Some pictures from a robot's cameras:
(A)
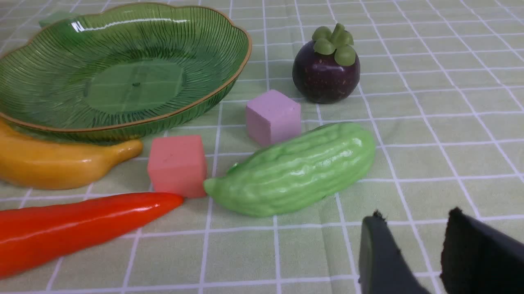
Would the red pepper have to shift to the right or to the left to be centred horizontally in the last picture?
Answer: right
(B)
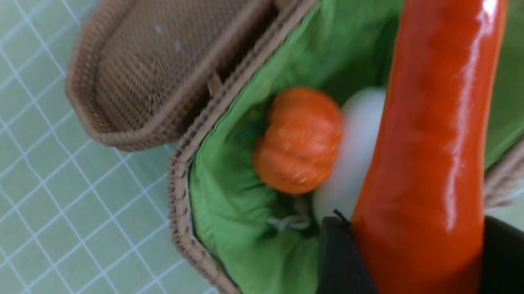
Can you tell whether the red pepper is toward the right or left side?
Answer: right
